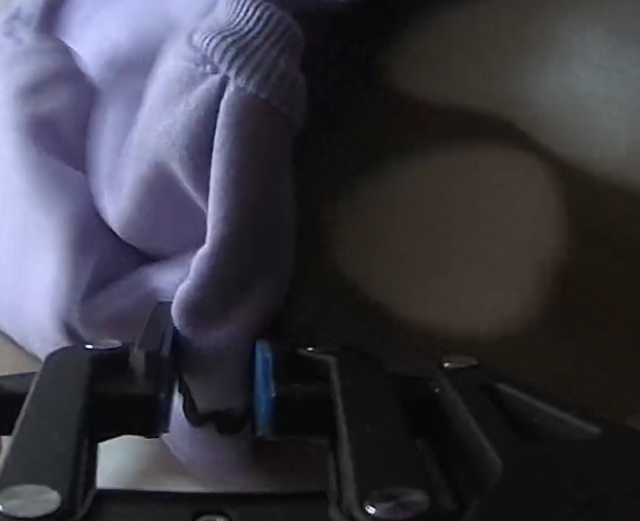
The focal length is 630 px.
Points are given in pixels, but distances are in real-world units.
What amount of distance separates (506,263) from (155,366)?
9.0 centimetres

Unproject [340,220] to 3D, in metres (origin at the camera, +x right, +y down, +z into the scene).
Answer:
(0.006, -0.012, 0.183)

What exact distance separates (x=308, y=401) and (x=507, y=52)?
0.128 metres

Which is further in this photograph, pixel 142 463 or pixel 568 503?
pixel 142 463

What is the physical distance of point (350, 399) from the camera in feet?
0.291

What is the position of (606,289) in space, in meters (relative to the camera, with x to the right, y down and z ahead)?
(0.068, 0.008, 0.137)

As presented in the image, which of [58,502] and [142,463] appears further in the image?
[142,463]

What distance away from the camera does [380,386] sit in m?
0.093

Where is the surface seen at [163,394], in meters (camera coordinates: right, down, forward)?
(-0.025, 0.022, 0.099)

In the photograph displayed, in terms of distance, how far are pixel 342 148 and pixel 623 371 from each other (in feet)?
0.357

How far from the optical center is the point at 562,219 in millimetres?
148

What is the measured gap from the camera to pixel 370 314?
16.5 cm

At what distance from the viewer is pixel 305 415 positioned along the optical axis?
0.100 meters

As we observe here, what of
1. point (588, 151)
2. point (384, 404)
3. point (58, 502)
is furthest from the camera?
point (588, 151)

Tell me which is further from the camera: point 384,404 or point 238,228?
point 238,228

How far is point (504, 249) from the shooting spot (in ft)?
0.501

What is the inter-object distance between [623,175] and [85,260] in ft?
0.494

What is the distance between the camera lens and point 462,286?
0.506 feet

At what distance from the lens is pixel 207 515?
6.5 cm

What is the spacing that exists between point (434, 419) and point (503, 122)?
0.102 m

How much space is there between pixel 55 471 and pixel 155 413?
0.032 meters

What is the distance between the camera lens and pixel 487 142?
16.7 centimetres

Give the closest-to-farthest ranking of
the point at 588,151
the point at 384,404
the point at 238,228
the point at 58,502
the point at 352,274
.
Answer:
the point at 58,502
the point at 384,404
the point at 238,228
the point at 588,151
the point at 352,274
